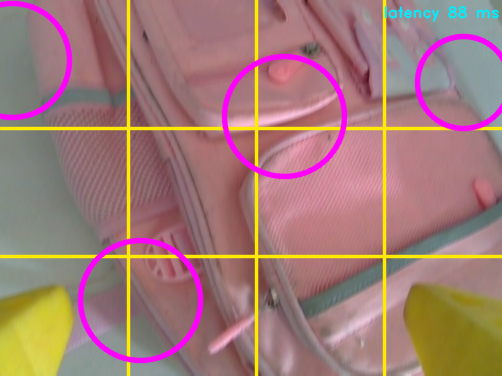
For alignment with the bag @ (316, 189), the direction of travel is right.
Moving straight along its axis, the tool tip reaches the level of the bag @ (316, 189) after 4.1in.
